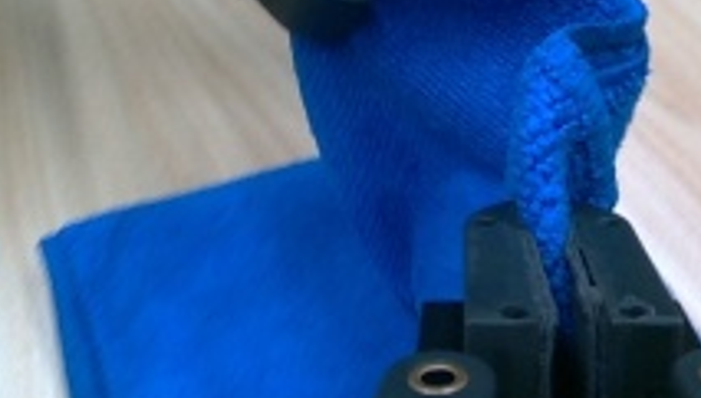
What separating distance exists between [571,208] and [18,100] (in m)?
0.219

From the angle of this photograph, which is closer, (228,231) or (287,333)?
(287,333)

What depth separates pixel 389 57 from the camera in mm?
123

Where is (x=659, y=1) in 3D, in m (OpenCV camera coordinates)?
(0.134, -0.086, 0.294)

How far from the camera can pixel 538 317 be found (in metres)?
0.070

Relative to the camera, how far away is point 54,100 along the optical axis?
26.1 cm

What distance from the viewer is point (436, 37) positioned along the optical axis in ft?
0.382

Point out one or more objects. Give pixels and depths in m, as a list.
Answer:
- blue cloth [445,97]: 0.116 m

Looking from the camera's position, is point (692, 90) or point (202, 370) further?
point (692, 90)

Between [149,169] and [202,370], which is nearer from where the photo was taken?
[202,370]

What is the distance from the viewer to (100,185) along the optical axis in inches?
9.28

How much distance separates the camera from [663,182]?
0.229 m

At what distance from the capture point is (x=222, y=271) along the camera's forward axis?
0.209 meters

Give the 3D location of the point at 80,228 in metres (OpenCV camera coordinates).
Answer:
(-0.074, 0.008, 0.219)

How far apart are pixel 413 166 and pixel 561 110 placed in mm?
44

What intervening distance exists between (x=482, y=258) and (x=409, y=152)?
5.1cm

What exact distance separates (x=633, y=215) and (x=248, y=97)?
13.8 centimetres

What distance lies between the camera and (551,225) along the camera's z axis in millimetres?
89
